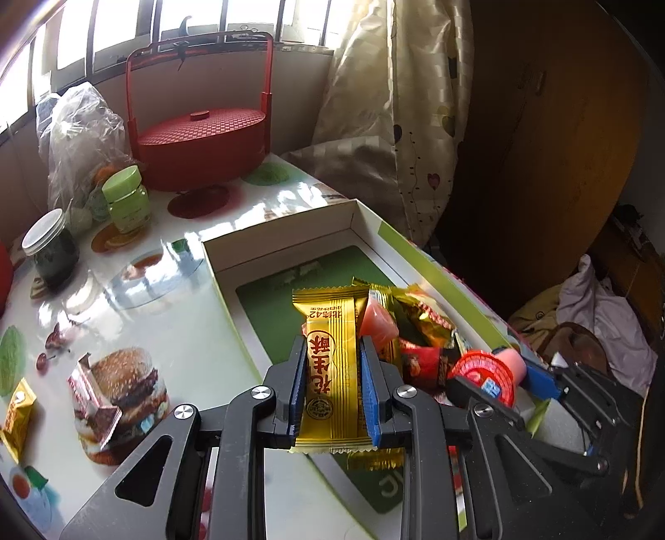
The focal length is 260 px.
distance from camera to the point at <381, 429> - 7 cm
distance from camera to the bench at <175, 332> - 16 cm
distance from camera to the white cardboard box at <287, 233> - 21 cm
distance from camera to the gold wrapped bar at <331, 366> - 10 cm
